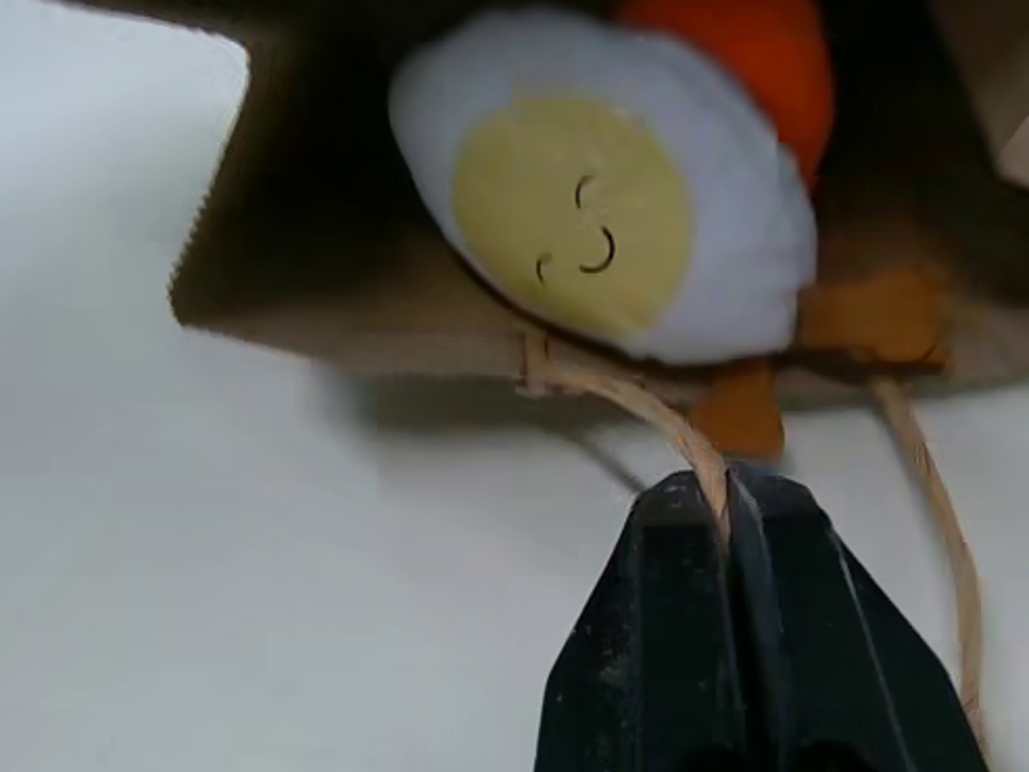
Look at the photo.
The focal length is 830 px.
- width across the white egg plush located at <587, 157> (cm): 5.7
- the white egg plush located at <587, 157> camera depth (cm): 15.4
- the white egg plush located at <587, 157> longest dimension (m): 0.090
